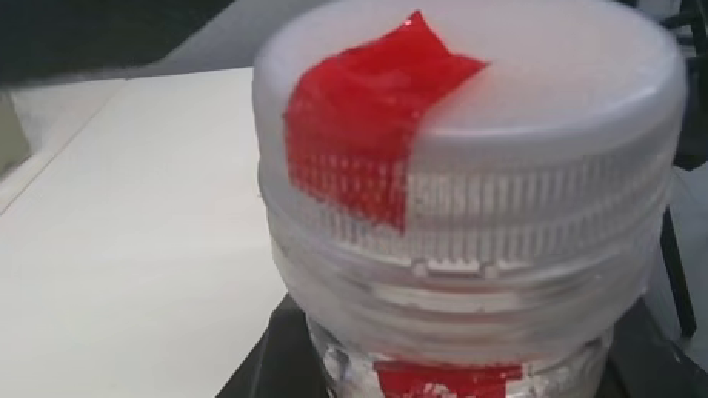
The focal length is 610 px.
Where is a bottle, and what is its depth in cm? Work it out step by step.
Position in the image: (433, 329)
Endpoints: (288, 289), (642, 289)
Size in the image = 642 - 288 = 354 px
True size ≈ 3.3 cm
Depth = focal length · true size / size in the image = 610 · 3.3 / 354 = 5.7 cm
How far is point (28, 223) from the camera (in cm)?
41.6
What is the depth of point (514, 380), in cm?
5.5
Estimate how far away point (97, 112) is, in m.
0.571
